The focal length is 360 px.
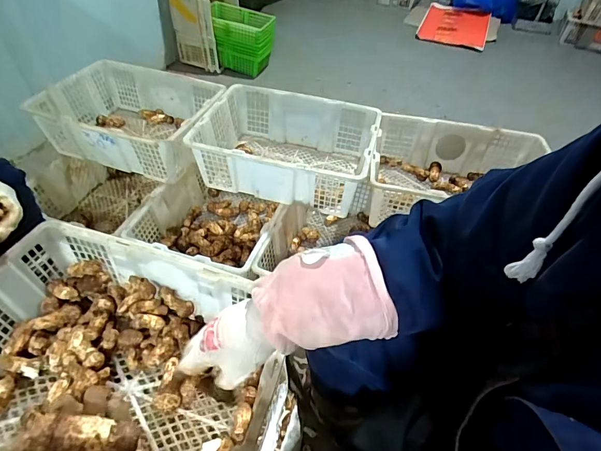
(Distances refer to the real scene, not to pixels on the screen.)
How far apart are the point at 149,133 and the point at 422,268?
1.120 meters

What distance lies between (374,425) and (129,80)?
1.318 meters

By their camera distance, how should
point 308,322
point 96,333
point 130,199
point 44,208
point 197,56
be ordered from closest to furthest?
point 308,322, point 96,333, point 44,208, point 130,199, point 197,56

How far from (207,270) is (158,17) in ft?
5.875

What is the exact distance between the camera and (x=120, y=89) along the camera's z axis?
51.20 inches

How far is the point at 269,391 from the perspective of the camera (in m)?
0.467

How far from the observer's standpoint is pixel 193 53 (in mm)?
1957

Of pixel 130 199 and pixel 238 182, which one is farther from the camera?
pixel 130 199

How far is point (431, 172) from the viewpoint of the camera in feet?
3.676

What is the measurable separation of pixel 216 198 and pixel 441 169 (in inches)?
30.11

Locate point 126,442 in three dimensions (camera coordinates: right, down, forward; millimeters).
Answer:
(-145, 181, 300)

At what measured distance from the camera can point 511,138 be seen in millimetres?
1052

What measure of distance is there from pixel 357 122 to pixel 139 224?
0.709 meters

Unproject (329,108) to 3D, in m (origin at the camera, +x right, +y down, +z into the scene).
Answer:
(0.090, -0.362, 1.106)

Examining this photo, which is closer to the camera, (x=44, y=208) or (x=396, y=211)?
(x=396, y=211)

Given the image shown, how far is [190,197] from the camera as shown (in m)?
1.185

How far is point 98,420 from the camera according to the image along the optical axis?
0.299 metres

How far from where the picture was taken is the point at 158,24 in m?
1.865

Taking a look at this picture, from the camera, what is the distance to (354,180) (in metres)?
0.860

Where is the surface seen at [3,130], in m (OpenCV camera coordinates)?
(-1.051, -0.335, 1.271)

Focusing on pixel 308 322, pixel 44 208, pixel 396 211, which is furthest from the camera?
pixel 44 208

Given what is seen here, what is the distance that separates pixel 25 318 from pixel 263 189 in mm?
579

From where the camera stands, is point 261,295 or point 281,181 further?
point 281,181
